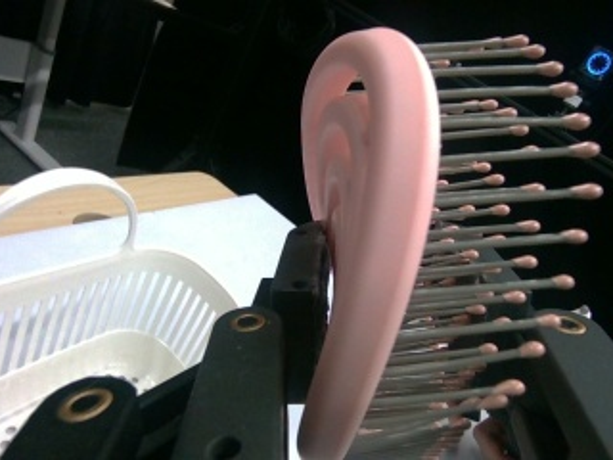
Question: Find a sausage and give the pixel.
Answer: Not in this picture.

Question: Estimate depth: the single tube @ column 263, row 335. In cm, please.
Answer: No single tube in this image.

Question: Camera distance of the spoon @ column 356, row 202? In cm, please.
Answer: Spoon not visible.

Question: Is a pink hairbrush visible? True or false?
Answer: True.

